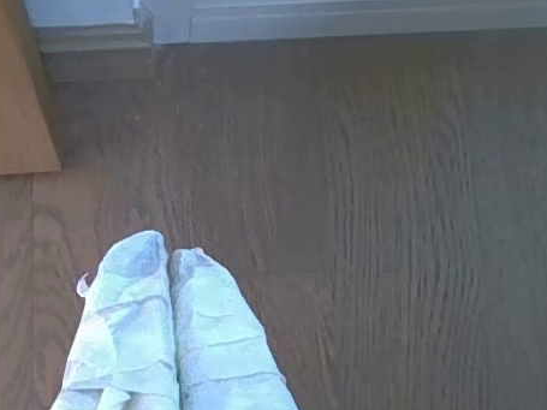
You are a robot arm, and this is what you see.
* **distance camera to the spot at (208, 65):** 76.5 cm
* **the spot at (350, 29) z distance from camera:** 78.4 cm
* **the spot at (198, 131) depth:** 74.5 cm
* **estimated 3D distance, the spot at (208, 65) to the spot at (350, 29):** 13.3 cm
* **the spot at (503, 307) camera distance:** 74.5 cm
